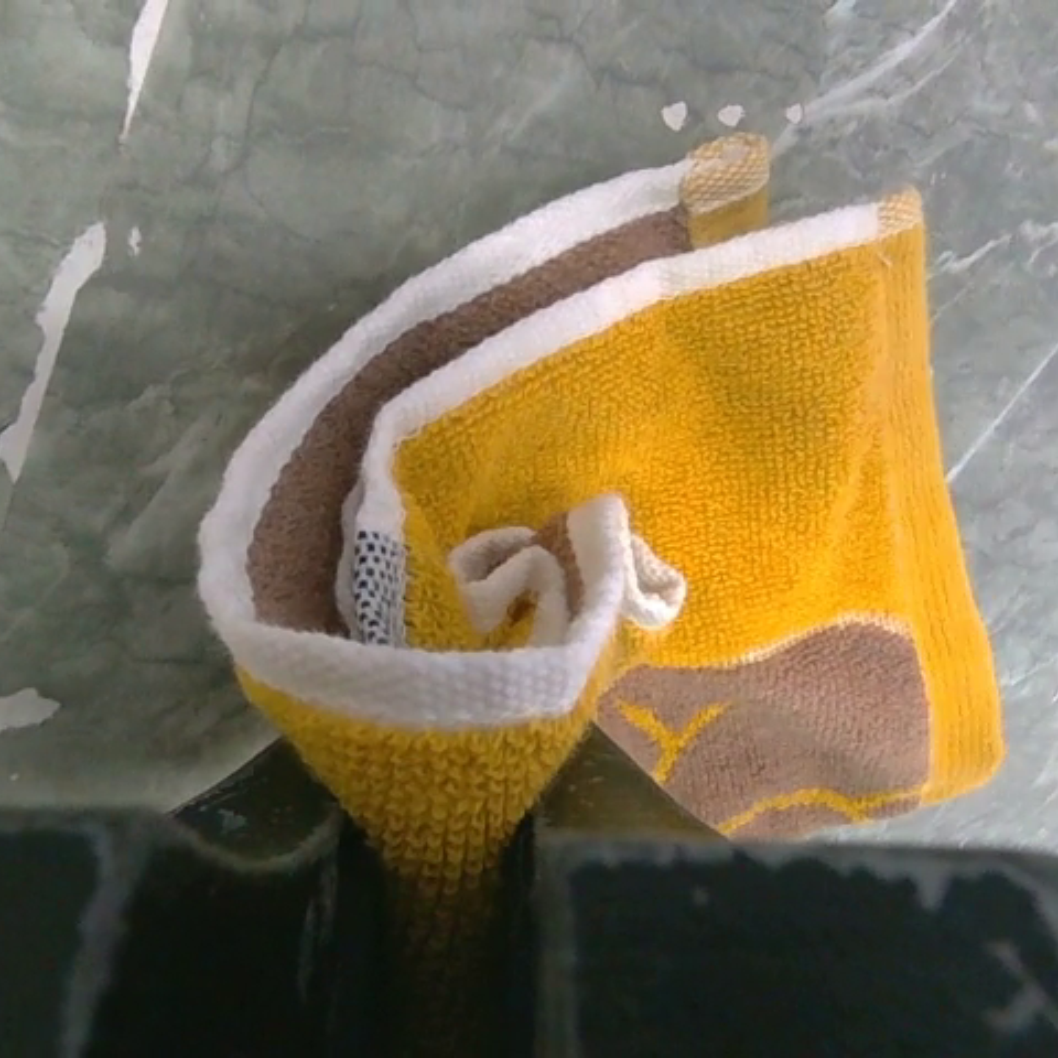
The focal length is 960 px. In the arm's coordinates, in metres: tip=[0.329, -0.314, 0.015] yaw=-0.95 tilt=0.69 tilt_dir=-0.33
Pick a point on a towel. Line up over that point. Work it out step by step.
Towel: pixel (583, 516)
Where the gripper would land: (443, 616)
Offset right in the image ≈ 0.012 m
Offset up in the image ≈ 0.024 m
Image right, in the arm's axes = (cos(yaw), sin(yaw)) = (cos(-0.95), sin(-0.95)) = (0.582, -0.813)
Image up, in the arm's axes = (-sin(yaw), cos(yaw)) = (0.813, 0.582)
Move = offset right × image right + offset up × image up = 0.012 × (0.582, -0.813) + 0.024 × (0.813, 0.582) = (0.026, 0.004) m
Target = tip + move = (0.329, -0.314) + (0.026, 0.004) = (0.355, -0.310) m
Length of the move = √(0.026² + 0.004²) = 0.026 m
Lined up before moving (within 0.02 m)? 0.026 ≥ 0.02, so no
